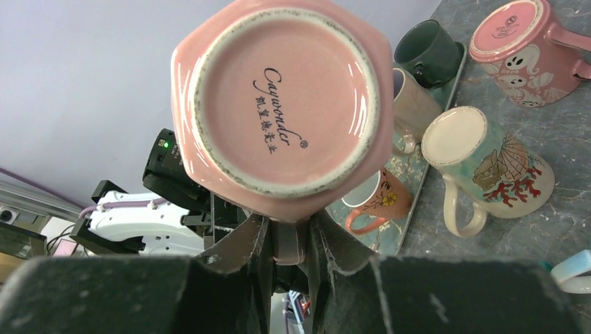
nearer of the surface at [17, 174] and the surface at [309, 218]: surface at [309, 218]
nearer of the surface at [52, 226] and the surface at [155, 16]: surface at [155, 16]
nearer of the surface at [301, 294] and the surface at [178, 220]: surface at [178, 220]
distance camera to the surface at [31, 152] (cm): 66
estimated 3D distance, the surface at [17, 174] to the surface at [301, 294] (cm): 68
